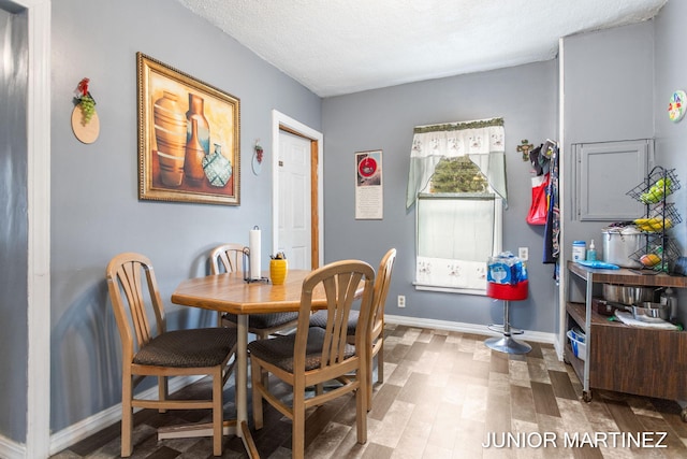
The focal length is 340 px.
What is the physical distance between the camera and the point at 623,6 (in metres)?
2.34

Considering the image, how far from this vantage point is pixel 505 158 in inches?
130

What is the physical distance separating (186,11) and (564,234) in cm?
325

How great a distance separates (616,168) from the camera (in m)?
2.57

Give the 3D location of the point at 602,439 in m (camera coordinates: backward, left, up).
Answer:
(-1.75, -1.33, -1.08)

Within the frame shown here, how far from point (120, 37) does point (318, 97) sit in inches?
93.7

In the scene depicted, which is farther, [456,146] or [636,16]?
[456,146]

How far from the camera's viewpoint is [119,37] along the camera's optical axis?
76.4 inches

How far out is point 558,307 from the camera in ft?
9.98

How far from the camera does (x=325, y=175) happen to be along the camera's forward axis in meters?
4.09

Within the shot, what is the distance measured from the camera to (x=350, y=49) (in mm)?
2971

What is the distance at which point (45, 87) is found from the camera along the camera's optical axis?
5.25 ft

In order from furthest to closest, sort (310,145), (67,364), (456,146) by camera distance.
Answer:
(310,145) > (456,146) > (67,364)

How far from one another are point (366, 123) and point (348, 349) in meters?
2.85

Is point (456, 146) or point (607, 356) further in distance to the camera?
point (456, 146)

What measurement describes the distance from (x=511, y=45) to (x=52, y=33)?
3146 millimetres

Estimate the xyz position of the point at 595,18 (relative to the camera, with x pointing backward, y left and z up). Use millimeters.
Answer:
(-2484, -1831, 1531)

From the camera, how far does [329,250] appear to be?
13.5ft

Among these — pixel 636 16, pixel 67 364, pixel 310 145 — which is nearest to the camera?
pixel 67 364

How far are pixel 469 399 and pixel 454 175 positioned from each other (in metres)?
2.11

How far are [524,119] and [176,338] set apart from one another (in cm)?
337

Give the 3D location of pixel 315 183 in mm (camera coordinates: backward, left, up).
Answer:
(-4051, 337, 548)

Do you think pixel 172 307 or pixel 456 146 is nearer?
pixel 172 307
